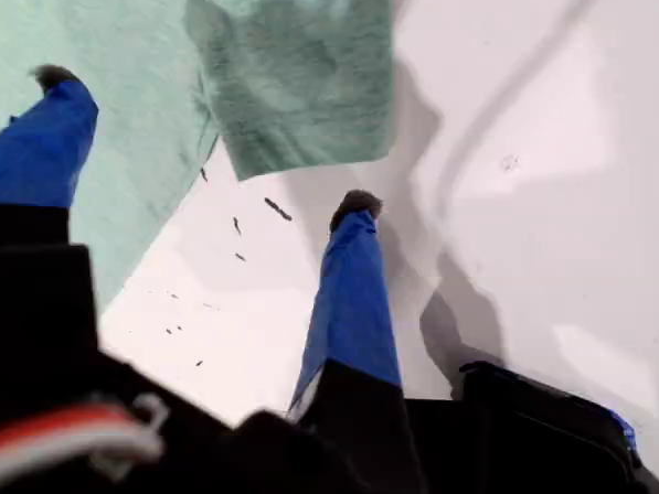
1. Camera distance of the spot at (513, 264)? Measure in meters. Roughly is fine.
0.21 m
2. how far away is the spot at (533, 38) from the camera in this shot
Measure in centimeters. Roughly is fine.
17 cm
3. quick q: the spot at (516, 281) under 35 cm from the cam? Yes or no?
yes
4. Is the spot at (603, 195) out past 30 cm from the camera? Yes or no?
no
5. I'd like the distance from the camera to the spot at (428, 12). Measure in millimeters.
178 mm
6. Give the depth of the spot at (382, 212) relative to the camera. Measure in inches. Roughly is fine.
9 in
